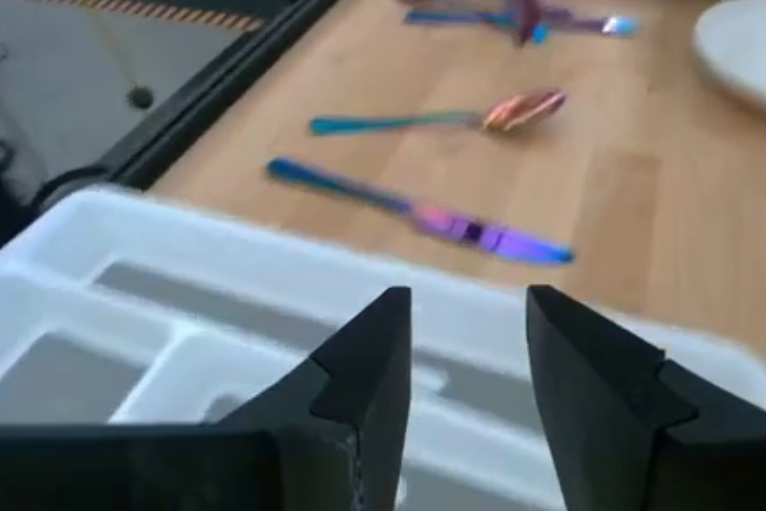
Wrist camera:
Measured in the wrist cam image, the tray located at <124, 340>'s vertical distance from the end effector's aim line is 11.0 cm down.
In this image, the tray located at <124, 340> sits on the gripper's left.
